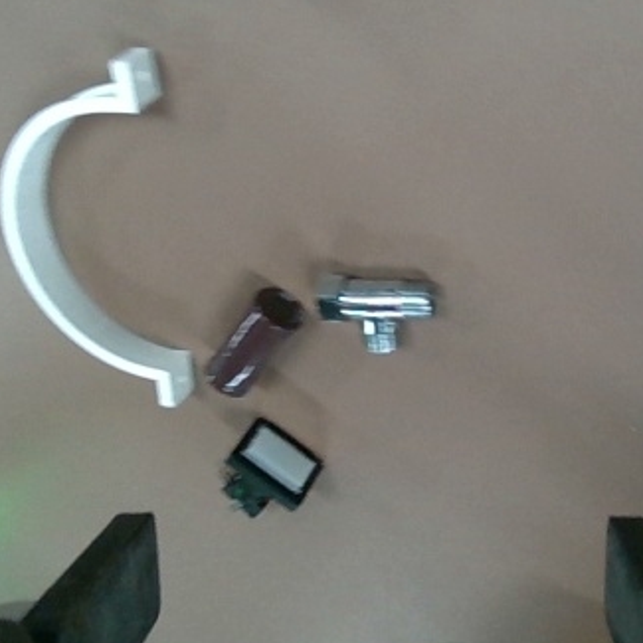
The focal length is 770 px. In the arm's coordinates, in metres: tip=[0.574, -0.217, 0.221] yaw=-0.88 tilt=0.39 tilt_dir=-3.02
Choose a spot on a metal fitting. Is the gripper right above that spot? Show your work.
Metal fitting: pixel (376, 301)
Spot straight below the gripper: (508, 212)
Gap right in the picture ≈ -0.062 m
Gap up in the picture ≈ -0.044 m
Picture right, in the arm's axes = (cos(yaw), sin(yaw)) = (cos(-0.88), sin(-0.88)) = (0.637, -0.771)
Picture up, in the arm's axes = (-sin(yaw), cos(yaw)) = (0.771, 0.637)
Move = gap right * picture right + gap up * picture up = -0.062 * (0.637, -0.771) + (-0.044) * (0.771, 0.637) = (-0.073, 0.020) m
New position = tip + move = (0.574, -0.217) + (-0.073, 0.020) = (0.501, -0.197) m
Distance to move = sqrt((-0.073)^2 + 0.020^2) = 0.076 m
Lined up (within 0.02 m)? 0.076 >= 0.02, so no
